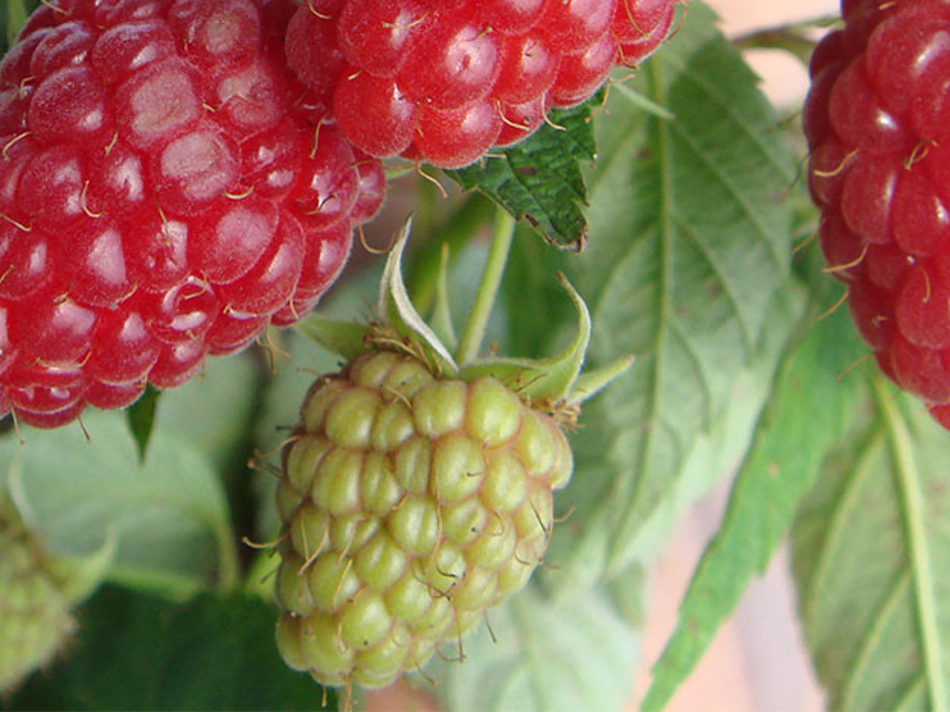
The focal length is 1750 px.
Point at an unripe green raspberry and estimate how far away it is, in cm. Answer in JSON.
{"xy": [407, 514], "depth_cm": 9.4}
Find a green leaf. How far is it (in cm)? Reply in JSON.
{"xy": [679, 273], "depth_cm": 12.4}
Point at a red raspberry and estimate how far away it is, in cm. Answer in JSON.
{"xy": [125, 195], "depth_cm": 8.6}
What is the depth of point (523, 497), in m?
0.10
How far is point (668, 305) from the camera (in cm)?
12.3
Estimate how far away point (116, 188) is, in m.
0.09
